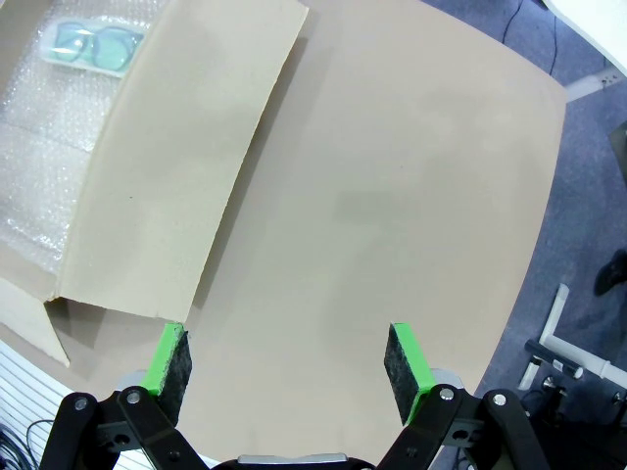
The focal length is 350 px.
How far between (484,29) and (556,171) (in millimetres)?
685

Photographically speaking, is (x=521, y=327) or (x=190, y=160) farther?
(x=521, y=327)

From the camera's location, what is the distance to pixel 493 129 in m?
0.350

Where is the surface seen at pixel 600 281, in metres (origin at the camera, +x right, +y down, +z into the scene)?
(1.321, 0.186, 1.240)

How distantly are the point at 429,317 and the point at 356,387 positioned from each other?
0.355 feet

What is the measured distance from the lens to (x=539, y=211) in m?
0.356

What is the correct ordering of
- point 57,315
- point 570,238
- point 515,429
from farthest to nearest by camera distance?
point 570,238
point 57,315
point 515,429

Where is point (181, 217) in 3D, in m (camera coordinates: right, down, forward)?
(-0.115, -0.020, 0.292)

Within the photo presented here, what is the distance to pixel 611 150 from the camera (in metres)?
1.221

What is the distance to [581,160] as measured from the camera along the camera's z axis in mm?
1211

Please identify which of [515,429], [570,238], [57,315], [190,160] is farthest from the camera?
[570,238]

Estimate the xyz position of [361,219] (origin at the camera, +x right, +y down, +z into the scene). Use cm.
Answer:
(4.8, -2.1, 34.7)

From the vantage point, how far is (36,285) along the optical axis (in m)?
0.251

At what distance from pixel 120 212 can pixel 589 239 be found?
1.683 m

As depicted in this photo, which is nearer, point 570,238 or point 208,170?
point 208,170

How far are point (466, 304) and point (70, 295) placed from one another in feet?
1.279

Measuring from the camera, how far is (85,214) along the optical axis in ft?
0.801

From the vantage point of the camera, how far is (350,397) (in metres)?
0.356

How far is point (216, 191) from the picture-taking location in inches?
11.93

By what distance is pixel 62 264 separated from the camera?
9.54 inches

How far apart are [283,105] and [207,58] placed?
0.318 feet

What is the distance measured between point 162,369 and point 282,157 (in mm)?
273
